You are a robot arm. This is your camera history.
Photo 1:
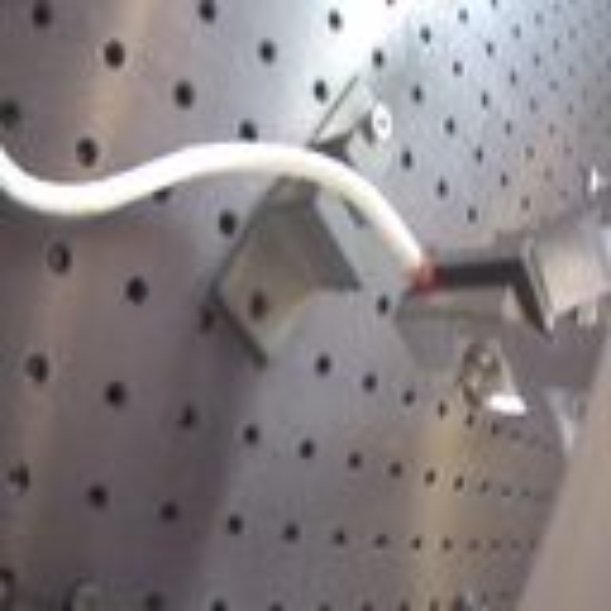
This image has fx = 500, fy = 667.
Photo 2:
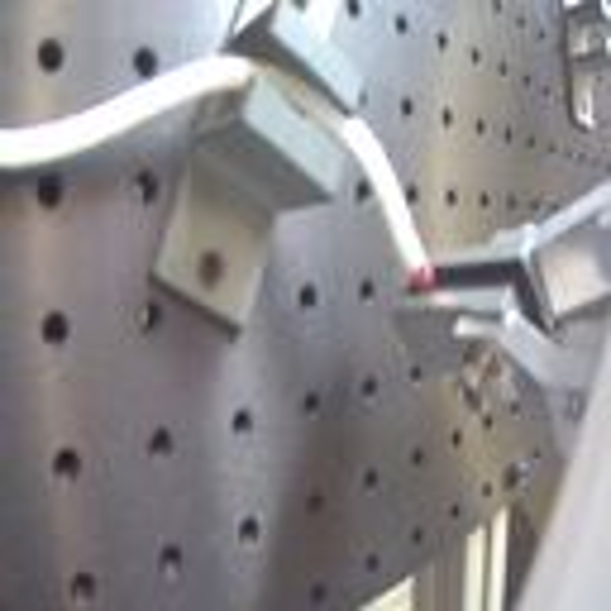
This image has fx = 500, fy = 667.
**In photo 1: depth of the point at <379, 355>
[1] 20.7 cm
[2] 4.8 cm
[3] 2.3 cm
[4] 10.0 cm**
[1] 20.7 cm

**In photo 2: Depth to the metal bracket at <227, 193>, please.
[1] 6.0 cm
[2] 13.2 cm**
[2] 13.2 cm

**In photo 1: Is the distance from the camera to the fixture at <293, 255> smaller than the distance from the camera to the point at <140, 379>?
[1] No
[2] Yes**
[1] No

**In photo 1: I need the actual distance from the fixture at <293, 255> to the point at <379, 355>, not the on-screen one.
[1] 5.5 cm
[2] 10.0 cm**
[1] 5.5 cm

